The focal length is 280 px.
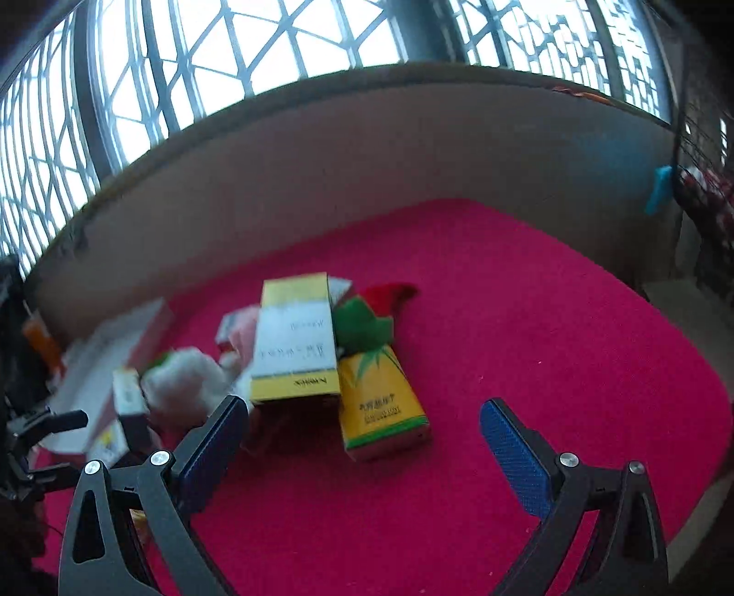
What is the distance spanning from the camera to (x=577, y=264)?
243 mm

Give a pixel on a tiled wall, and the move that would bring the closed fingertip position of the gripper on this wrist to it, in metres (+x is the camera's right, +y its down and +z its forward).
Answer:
(367, 170), offset (0.008, -0.296, 0.324)

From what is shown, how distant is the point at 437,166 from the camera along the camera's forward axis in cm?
47.2

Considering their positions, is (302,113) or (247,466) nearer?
(247,466)

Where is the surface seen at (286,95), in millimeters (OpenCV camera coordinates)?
(-136, -396, 376)

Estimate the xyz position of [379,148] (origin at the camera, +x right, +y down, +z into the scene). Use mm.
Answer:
(29, -297, 434)

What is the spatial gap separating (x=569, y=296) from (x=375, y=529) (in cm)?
25.0

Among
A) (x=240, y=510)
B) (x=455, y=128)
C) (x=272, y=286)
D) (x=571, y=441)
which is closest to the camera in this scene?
(x=571, y=441)

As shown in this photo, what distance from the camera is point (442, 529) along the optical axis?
0.379ft

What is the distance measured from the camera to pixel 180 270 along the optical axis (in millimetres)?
468

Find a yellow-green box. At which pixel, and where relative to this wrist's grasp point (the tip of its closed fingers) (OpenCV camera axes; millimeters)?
(381, 404), offset (10, 16, 34)

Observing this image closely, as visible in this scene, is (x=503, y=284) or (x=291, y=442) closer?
(x=291, y=442)

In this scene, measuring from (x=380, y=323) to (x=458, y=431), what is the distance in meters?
0.097

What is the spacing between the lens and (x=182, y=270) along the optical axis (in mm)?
469

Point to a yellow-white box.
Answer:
(294, 344)

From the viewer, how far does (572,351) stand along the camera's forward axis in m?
0.172

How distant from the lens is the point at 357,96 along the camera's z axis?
0.372 metres

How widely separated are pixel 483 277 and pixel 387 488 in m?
0.223

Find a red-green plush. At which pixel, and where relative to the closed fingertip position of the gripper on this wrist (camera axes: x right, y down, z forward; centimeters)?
(367,317), offset (0.3, -3.6, 8.0)

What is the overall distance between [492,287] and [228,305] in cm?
34.8

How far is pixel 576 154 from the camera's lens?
49.0cm
